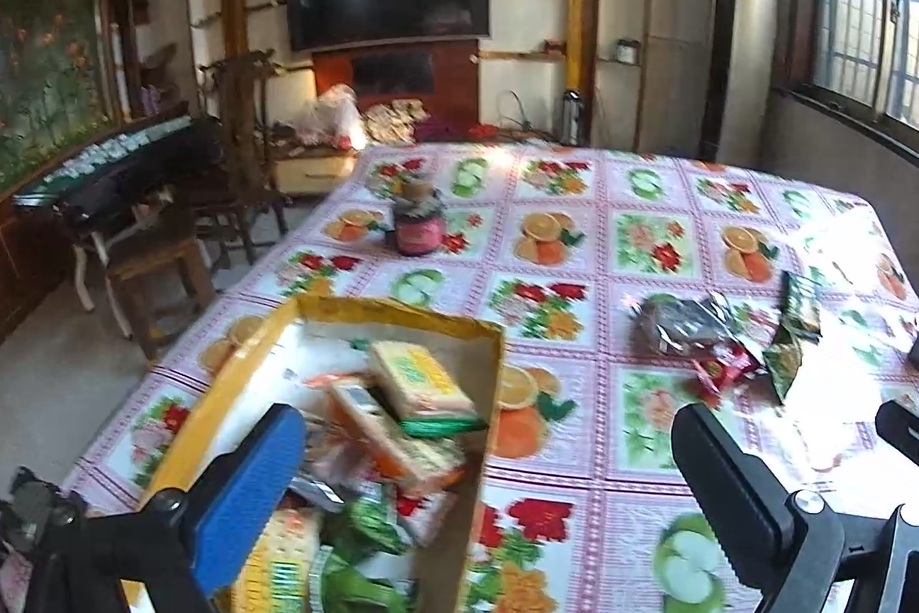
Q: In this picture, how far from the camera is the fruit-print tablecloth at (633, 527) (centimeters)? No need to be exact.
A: About 22 cm
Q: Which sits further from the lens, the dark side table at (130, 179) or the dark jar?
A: The dark side table
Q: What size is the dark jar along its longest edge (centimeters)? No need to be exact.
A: About 9 cm
